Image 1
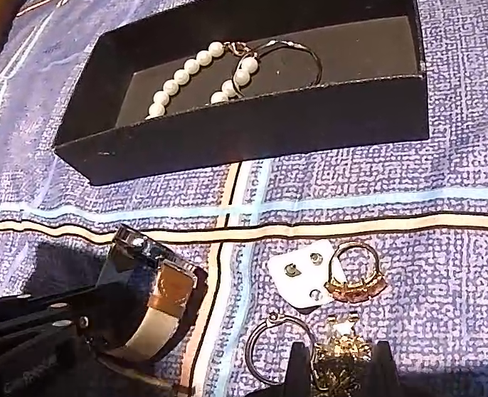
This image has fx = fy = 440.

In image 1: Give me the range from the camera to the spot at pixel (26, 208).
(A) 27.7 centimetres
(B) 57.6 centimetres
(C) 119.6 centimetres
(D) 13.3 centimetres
(A) 27.7 centimetres
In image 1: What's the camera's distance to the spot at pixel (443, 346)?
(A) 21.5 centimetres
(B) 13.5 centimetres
(B) 13.5 centimetres
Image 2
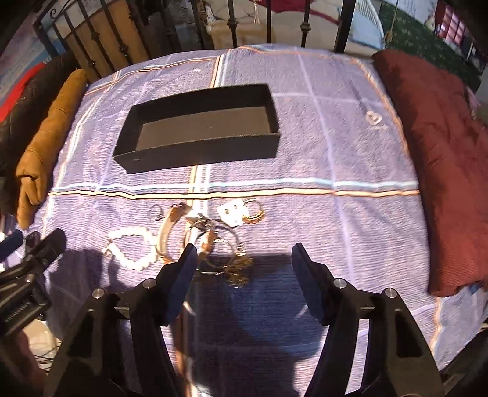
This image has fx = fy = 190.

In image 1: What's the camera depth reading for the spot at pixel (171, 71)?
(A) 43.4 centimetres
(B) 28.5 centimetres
(B) 28.5 centimetres
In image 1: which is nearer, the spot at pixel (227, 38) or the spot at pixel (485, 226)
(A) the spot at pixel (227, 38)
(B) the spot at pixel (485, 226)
(B) the spot at pixel (485, 226)
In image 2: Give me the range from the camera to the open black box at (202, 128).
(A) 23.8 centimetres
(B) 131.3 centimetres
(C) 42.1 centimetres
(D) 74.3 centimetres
(A) 23.8 centimetres
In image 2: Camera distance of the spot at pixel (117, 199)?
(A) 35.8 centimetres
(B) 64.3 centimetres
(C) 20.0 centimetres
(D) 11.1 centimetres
(C) 20.0 centimetres
